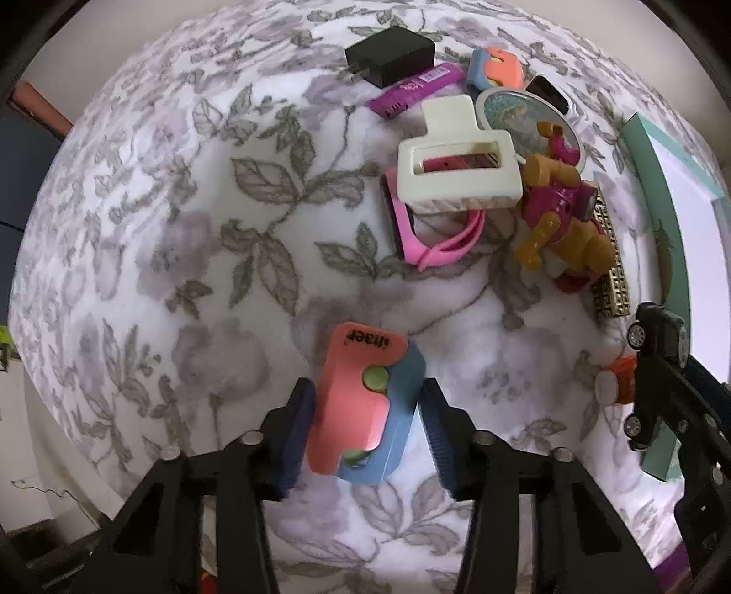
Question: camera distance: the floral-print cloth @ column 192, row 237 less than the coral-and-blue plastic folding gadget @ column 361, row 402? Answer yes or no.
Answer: No

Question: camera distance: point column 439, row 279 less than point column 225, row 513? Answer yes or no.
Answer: No

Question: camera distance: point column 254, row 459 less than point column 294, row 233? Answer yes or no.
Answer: Yes

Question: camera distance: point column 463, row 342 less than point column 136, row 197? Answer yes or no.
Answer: Yes

